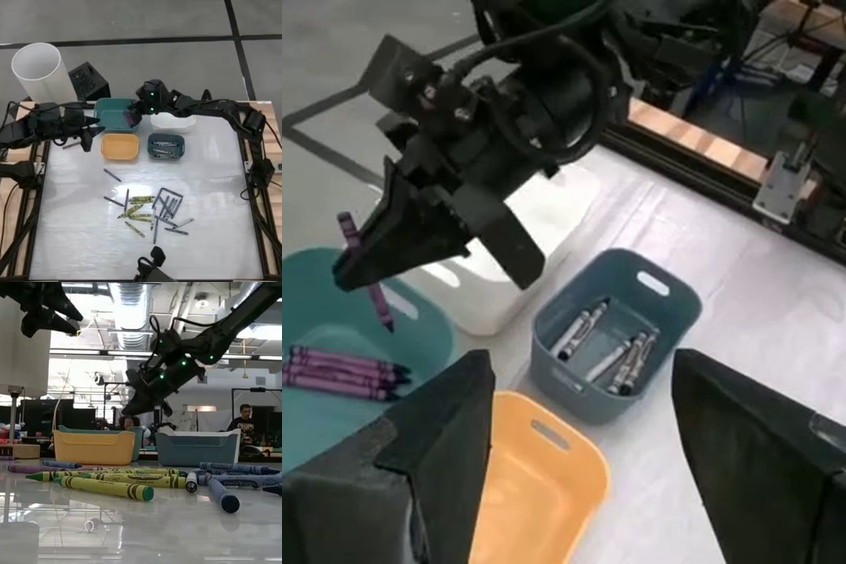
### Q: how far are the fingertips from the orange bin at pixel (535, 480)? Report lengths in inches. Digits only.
11.3

